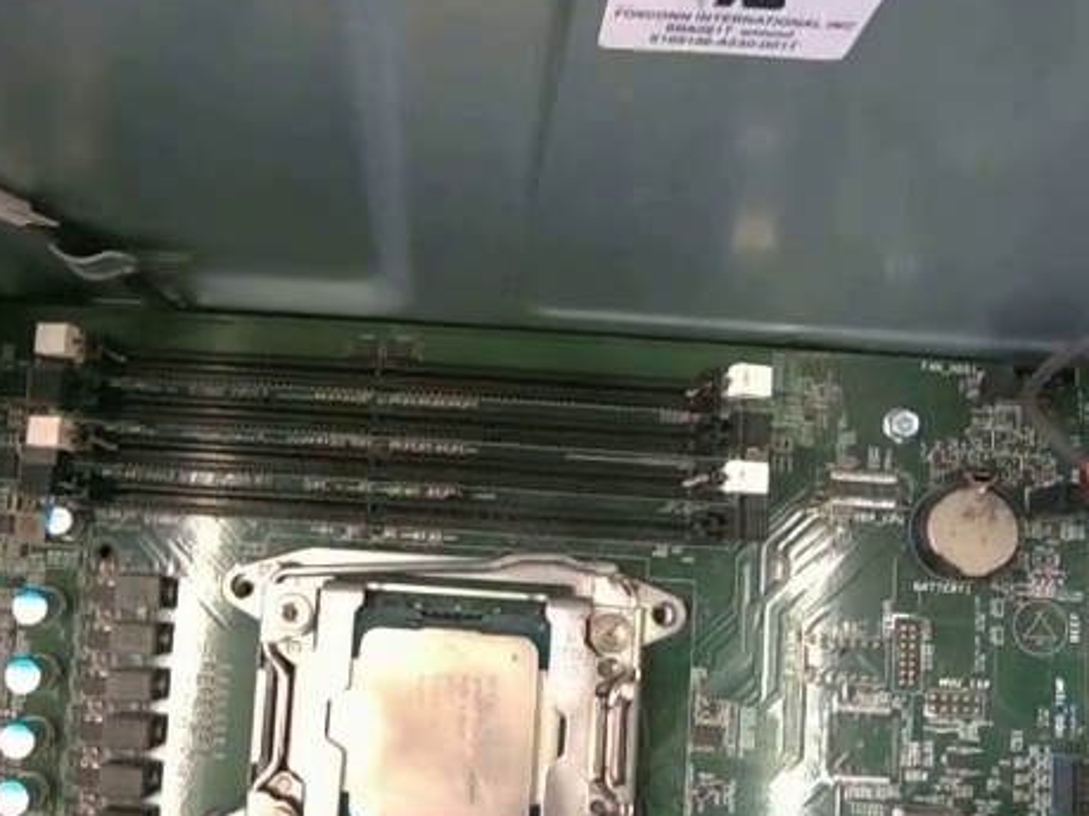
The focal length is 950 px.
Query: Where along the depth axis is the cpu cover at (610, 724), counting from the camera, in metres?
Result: 0.201 m
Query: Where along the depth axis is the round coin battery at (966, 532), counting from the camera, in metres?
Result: 0.205 m
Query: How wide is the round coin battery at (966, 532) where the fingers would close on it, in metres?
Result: 0.023 m
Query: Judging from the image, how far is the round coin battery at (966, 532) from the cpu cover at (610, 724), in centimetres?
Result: 8.9 cm
